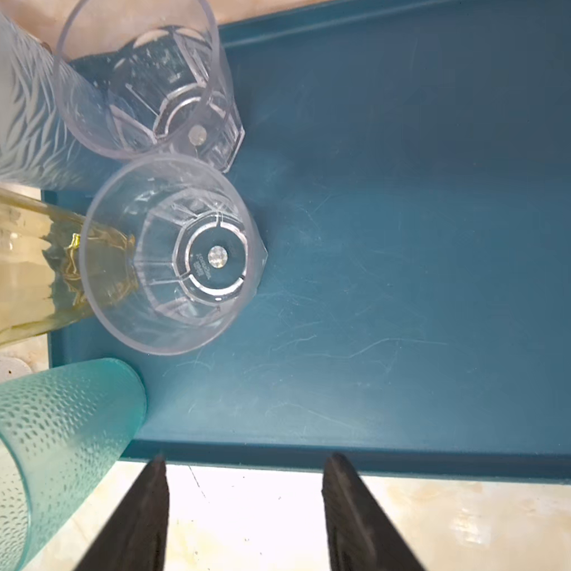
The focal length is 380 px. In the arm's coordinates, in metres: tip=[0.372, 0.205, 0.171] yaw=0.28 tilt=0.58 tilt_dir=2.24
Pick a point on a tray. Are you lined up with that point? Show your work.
Tray: at (477, 235)
Where the gripper would land: (304, 368)
Gap right in the image ≈ 0.103 m
Gap up in the image ≈ 0.079 m
Image right, in the arm's axes = (cos(yaw), sin(yaw)) = (cos(0.28), sin(0.28)) = (0.961, 0.276)
Image up, in the arm's axes = (-sin(yaw), cos(yaw)) = (-0.276, 0.961)
Move = gap right × image right + gap up × image up = 0.103 × (0.961, 0.276) + 0.079 × (-0.276, 0.961) = (0.077, 0.104) m
Goal = tip + move = (0.372, 0.205) + (0.077, 0.104) = (0.449, 0.309) m
Distance to move = √(0.077² + 0.104²) = 0.129 m
Lined up (within 0.02 m)? 0.129 ≥ 0.02, so no
